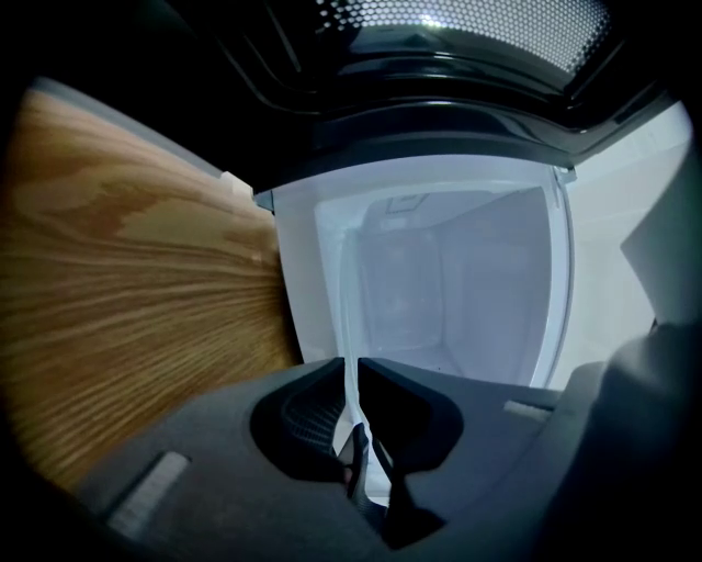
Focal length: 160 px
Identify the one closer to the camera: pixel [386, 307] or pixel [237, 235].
Pixel [237, 235]
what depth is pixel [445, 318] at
~358 mm
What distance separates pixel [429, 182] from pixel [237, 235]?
~119 mm
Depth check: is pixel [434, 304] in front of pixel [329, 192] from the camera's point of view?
No
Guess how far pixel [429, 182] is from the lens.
~86 mm
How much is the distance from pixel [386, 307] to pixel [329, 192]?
~333 mm
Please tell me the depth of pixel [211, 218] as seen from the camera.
~67 mm
